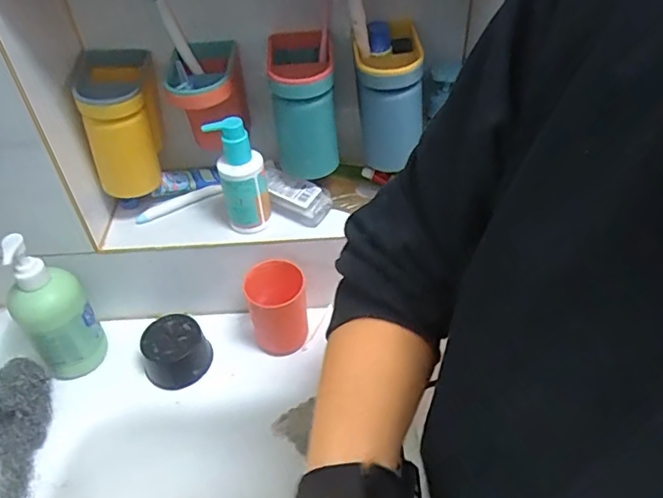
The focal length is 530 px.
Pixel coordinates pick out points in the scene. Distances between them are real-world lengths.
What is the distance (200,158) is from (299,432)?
36.4cm

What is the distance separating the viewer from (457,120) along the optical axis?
11.40 inches

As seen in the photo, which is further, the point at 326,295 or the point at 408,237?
the point at 326,295

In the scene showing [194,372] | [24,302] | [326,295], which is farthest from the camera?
[326,295]

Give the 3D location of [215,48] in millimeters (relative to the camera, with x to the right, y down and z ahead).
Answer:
(-128, -220, 583)

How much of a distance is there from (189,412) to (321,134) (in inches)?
13.47

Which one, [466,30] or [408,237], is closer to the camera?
[408,237]

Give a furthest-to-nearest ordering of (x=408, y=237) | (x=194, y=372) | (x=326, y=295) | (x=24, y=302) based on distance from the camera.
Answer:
(x=326, y=295)
(x=194, y=372)
(x=24, y=302)
(x=408, y=237)

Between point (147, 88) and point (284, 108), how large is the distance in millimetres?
143

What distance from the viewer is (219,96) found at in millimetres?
527

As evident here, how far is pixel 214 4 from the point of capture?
2.104ft

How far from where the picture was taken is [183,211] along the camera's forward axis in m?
0.628

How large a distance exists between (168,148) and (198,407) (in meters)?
0.315

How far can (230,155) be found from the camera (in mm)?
563

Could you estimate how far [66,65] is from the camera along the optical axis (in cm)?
59.1

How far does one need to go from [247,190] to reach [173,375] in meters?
0.218

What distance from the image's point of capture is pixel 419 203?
0.311 m

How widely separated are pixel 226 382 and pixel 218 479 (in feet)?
0.382

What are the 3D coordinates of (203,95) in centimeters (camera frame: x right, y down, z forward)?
(-12.4, -14.8, 51.4)

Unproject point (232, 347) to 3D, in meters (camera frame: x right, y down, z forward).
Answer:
(-0.119, 0.117, 0.635)

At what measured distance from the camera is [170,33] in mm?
626

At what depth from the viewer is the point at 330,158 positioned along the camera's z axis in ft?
1.926

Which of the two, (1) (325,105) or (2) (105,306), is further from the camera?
(2) (105,306)
